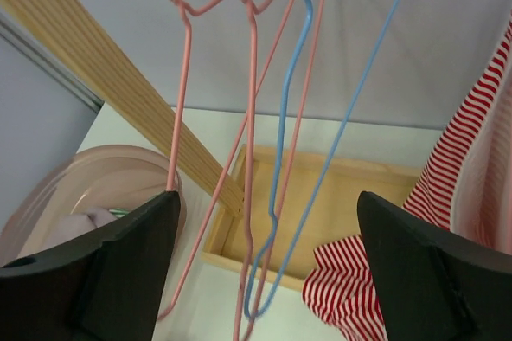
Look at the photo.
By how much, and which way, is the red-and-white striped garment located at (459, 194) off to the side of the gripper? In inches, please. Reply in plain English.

Probably 6.7 inches to the right.

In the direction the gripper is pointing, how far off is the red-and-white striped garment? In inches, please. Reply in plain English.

About 3.3 inches, forward only.

